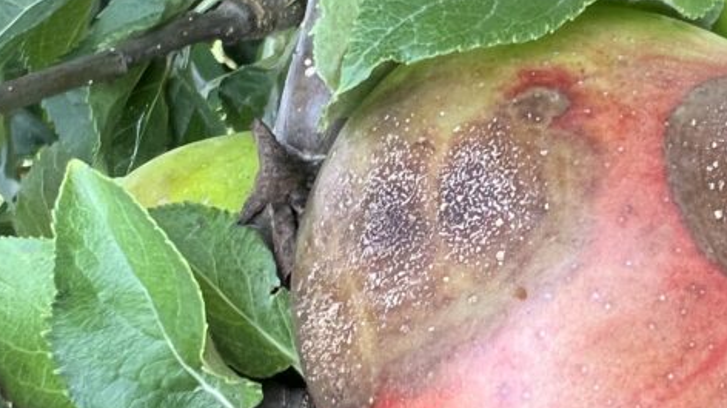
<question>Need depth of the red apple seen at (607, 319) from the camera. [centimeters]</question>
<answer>about 22.1 centimeters</answer>
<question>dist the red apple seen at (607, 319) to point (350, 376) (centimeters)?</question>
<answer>about 3.3 centimeters</answer>
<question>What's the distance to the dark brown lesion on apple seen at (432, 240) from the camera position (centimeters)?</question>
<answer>about 22.9 centimeters</answer>
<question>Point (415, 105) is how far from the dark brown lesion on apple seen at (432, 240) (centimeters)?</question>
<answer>about 2.0 centimeters</answer>
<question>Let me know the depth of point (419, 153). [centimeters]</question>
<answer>about 23.4 centimeters</answer>
